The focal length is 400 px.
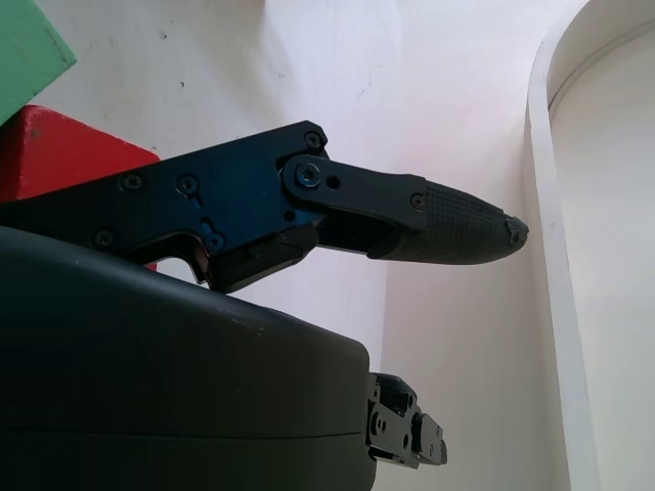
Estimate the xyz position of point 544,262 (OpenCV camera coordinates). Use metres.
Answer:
(0.363, 0.028, 0.695)

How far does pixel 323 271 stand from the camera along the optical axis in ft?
1.340

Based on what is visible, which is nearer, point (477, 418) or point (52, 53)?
point (52, 53)

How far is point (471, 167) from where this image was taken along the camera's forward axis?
96.5cm

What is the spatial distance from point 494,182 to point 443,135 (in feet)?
0.595

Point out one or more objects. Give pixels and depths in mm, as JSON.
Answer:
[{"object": "green block", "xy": [26, 45], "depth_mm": 103}]

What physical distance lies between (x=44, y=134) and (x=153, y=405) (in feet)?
0.330

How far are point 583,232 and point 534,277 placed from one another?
0.437ft

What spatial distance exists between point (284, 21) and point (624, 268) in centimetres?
74.5

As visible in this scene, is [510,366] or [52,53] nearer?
[52,53]

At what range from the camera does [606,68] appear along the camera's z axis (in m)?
0.944

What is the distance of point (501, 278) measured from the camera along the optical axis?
0.825 metres

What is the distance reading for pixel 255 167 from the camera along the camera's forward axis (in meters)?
0.088

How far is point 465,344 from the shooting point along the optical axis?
0.802m

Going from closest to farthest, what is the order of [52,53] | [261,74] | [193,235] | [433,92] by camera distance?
1. [193,235]
2. [52,53]
3. [261,74]
4. [433,92]

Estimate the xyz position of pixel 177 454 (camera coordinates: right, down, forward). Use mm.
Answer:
(-23, 30, 58)

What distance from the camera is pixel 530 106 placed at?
81.2cm

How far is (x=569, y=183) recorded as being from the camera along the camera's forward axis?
860 mm
